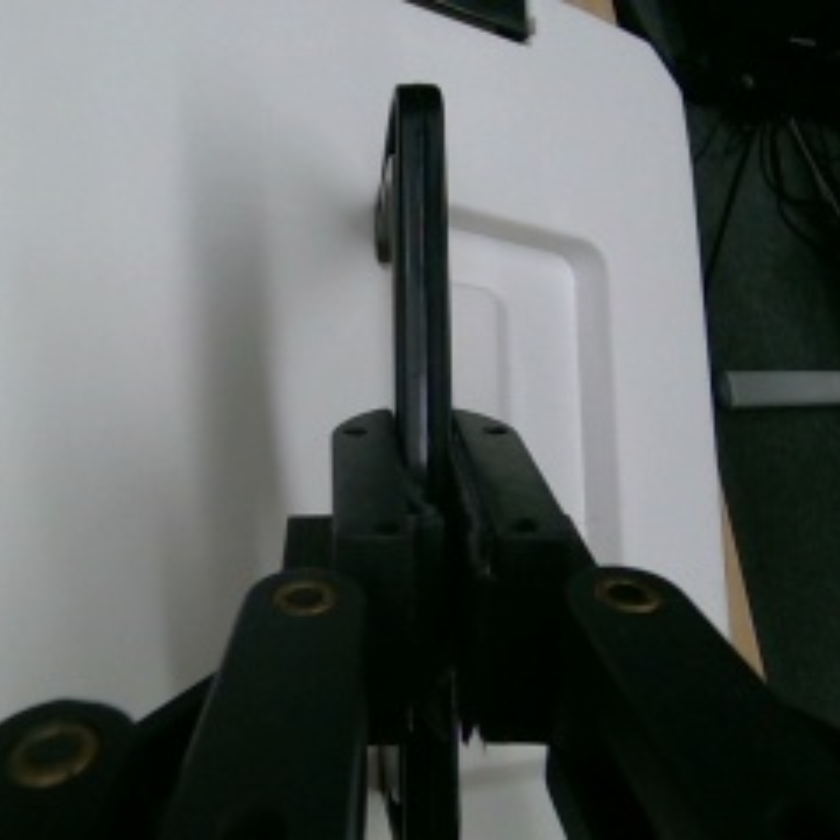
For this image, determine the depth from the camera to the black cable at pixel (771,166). 1.519 meters
